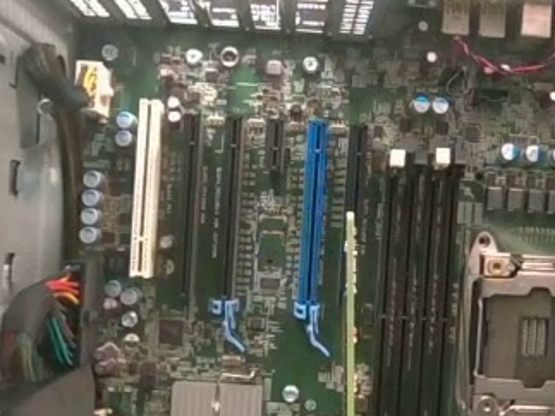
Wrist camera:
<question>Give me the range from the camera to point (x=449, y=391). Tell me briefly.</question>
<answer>Point (x=449, y=391) sits about 13.1 in away.</answer>
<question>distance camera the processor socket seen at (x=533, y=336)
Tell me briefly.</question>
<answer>Roughly 13.1 in from the viewpoint.</answer>
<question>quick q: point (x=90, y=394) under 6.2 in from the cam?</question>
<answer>No</answer>
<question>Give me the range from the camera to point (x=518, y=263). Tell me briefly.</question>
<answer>13.1 in or so.</answer>
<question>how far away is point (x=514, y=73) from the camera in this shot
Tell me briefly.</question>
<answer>About 13.4 in.</answer>
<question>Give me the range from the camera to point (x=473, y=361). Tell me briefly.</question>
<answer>Roughly 13.1 in.</answer>
